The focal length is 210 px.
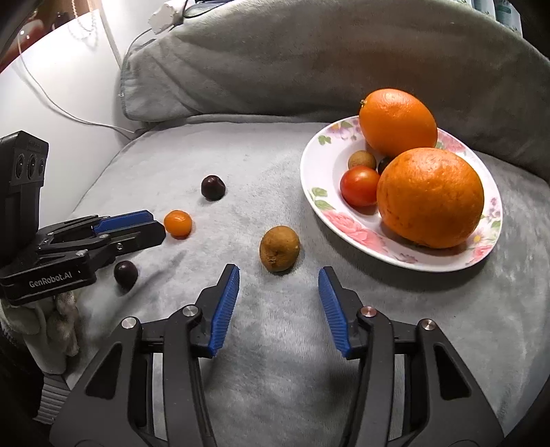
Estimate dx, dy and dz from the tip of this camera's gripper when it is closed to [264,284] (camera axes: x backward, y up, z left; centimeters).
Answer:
(-0.7, -0.9, 0.9)

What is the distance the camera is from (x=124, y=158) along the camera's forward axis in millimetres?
342

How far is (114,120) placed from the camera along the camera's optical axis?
340 mm

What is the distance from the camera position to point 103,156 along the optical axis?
0.342 m

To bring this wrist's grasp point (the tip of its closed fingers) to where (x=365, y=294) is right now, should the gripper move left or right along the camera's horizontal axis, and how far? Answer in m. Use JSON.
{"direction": "right", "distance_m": 0.054}

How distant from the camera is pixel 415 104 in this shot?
12.5 cm

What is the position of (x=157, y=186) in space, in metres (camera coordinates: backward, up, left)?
(-0.242, 0.040, 0.155)

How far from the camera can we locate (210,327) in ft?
0.225

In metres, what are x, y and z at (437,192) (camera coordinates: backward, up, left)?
(-0.079, 0.012, -0.076)

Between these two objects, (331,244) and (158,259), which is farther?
(158,259)

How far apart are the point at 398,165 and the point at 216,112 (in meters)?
0.321

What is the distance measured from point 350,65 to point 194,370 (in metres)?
0.271

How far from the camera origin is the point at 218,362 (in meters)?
0.103

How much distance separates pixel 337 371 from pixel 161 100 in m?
0.474

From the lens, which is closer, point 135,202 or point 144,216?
point 144,216

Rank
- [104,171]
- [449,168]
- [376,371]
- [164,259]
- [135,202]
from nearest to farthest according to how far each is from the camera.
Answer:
[376,371], [449,168], [164,259], [135,202], [104,171]

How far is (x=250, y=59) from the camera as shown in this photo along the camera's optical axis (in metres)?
0.213

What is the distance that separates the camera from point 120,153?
36.2cm

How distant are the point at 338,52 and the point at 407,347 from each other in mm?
255

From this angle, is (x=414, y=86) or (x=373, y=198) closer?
(x=373, y=198)

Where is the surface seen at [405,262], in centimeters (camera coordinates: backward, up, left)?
(-9.4, -2.4, -6.7)

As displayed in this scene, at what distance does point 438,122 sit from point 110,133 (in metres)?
0.602

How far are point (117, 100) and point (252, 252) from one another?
1.590 feet

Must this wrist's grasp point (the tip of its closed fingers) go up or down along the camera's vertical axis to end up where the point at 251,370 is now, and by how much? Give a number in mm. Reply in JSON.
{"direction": "down", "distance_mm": 52}

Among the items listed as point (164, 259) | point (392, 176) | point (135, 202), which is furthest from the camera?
point (135, 202)

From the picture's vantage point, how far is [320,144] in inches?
7.03

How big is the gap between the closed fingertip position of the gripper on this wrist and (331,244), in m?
0.045
